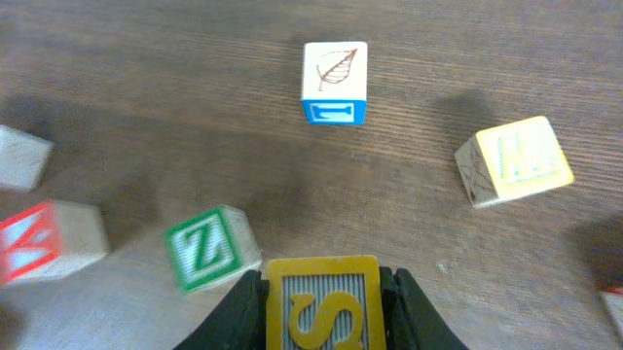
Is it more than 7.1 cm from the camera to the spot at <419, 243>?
yes

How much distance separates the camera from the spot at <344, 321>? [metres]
0.074 m

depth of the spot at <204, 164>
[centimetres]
18.3 cm

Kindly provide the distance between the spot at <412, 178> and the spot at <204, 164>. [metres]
0.117 m

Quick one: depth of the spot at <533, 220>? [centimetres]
15.6 cm

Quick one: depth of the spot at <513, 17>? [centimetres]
18.2 cm

